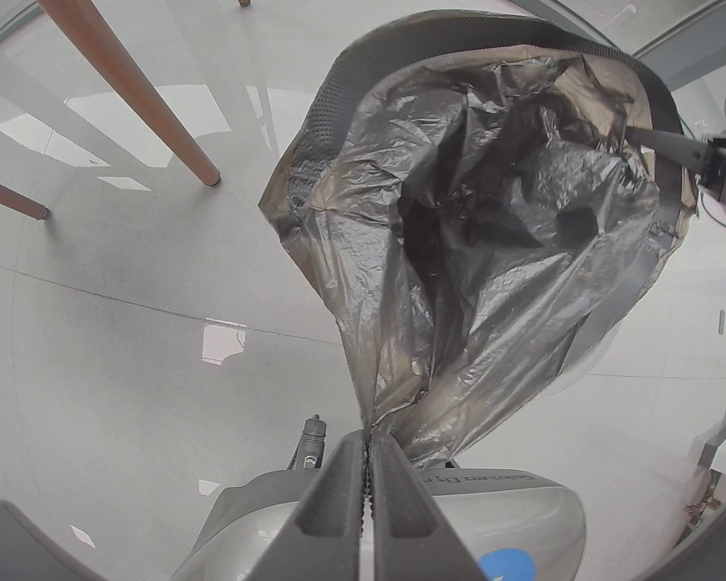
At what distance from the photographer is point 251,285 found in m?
0.342

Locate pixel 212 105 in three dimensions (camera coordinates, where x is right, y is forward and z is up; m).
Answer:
(-0.238, 0.334, 0.297)

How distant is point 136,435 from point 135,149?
0.470m

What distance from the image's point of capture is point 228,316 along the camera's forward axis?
1.106 feet

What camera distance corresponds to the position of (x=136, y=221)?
1.043 feet

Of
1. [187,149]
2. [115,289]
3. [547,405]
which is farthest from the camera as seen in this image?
[547,405]

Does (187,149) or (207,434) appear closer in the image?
(187,149)

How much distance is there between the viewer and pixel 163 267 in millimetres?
324

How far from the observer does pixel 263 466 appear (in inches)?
13.23

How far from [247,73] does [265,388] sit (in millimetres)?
500

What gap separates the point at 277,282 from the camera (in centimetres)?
34.7

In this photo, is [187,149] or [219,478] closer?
[187,149]

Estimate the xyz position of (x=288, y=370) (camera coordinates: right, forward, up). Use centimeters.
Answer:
(-10.3, 34.6, -11.0)

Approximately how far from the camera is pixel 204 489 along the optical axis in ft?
1.054

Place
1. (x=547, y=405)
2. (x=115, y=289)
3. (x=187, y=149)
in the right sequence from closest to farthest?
(x=187, y=149) → (x=115, y=289) → (x=547, y=405)

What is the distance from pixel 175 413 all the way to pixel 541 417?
60.8 cm

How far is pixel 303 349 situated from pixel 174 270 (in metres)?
0.220

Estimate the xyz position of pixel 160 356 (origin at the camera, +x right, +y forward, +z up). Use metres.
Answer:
(-0.297, 0.321, -0.095)

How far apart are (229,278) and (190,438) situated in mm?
256

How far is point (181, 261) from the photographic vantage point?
32.9 cm

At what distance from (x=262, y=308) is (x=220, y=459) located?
0.249 meters

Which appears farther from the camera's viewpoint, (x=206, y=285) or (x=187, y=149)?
(x=206, y=285)

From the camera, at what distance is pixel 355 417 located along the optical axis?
0.358 meters
